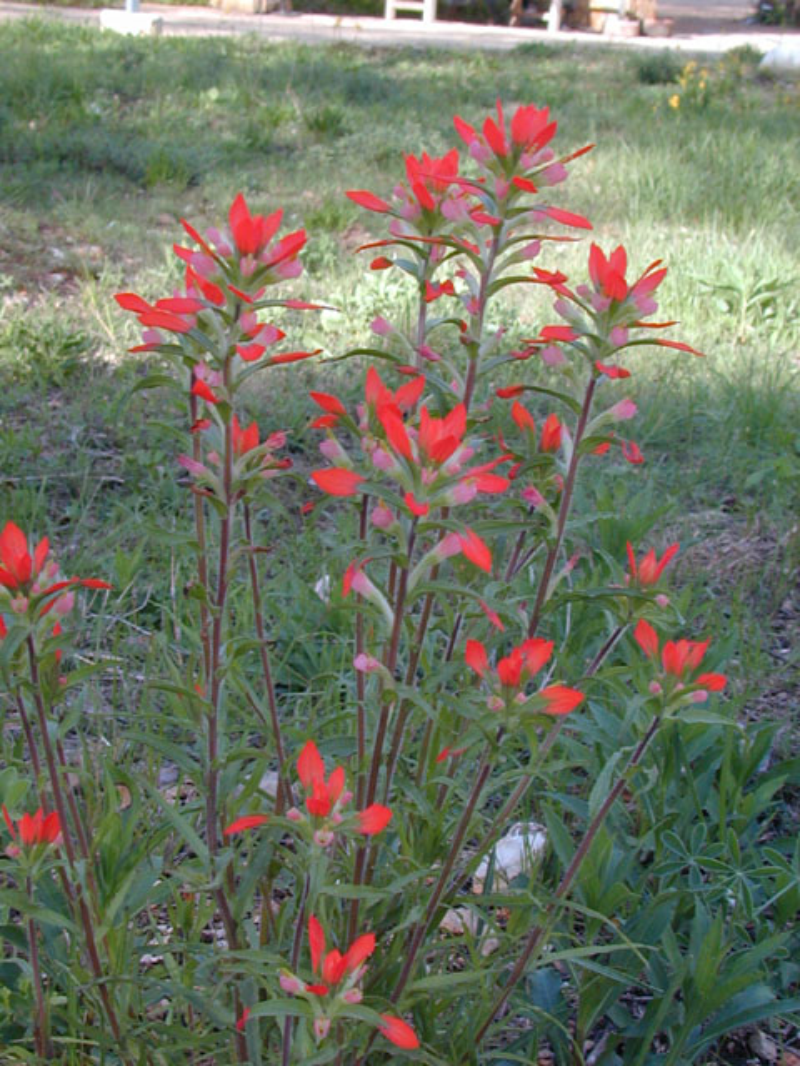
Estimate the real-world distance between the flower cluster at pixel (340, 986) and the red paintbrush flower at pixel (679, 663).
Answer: Roughly 23.6 cm.
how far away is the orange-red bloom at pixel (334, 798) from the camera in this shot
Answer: Roughly 79.7 cm.
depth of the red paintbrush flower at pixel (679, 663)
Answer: Roughly 87.4 cm.
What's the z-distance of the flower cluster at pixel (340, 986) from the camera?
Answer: Roughly 78.1 cm.
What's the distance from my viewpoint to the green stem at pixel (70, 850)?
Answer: Roughly 86.1 cm.
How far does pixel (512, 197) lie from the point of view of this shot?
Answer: Roughly 89.9 cm.
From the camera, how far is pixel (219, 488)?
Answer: Roughly 86.4 cm.
